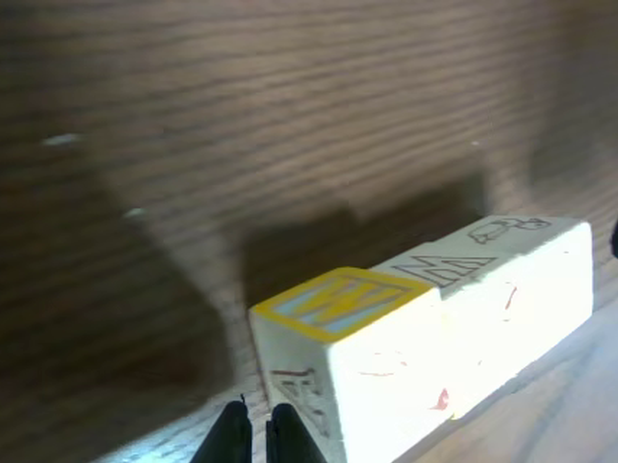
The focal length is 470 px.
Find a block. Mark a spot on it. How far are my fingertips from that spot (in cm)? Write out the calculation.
Where the fingertips would meet: at (255, 427), depth: about 9.5 cm
Block: at (348, 332), depth: about 8.5 cm
Ahead = object depth - fingertip depth = 8.5 - 9.5 = -1.0 cm
Right of the fingertips: about 1.7 cm
Down from the fingertips: about -2.1 cm
Total distance = sqrt(ahead^2 + right^2 + down^2) = sqrt((-1.0)^2 + 1.7^2 + (-2.1)^2) = 2.9 cm
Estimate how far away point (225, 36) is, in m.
0.096
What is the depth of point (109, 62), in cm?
8.4
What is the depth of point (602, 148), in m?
0.187
